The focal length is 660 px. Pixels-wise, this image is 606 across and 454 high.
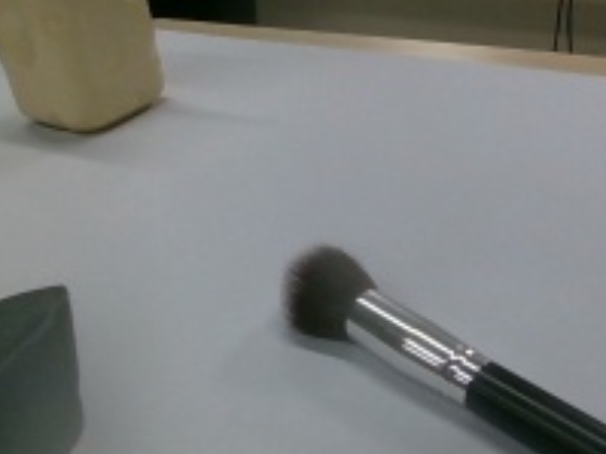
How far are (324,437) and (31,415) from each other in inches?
5.45

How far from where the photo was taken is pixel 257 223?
1.043ft

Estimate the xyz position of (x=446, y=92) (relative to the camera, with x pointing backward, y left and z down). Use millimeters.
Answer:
(-429, -93, -86)

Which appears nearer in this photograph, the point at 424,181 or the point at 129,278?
the point at 129,278

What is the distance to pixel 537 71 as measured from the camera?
446 mm

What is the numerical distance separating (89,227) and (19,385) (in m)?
0.270

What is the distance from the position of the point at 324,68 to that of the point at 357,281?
0.300m

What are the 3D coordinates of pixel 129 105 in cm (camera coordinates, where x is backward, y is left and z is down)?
(-45.0, 11.4, -8.0)

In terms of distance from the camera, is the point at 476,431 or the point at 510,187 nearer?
the point at 476,431

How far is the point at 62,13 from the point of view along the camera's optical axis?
0.398m

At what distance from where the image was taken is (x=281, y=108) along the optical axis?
0.441 metres

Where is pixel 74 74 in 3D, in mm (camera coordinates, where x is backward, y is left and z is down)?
(-416, 139, -92)

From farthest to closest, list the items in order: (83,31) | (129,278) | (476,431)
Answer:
1. (83,31)
2. (129,278)
3. (476,431)

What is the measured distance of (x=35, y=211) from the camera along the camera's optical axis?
1.166 ft

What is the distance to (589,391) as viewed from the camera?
0.203 meters

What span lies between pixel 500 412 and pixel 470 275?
83 mm

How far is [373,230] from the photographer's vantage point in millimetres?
300

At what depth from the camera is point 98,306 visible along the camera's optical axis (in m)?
0.276

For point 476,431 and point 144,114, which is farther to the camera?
point 144,114

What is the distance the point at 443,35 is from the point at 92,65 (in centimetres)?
132.5

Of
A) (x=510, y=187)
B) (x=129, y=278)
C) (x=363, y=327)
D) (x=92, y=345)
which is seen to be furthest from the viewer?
(x=510, y=187)

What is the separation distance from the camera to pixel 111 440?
213mm

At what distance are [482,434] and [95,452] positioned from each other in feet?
0.398
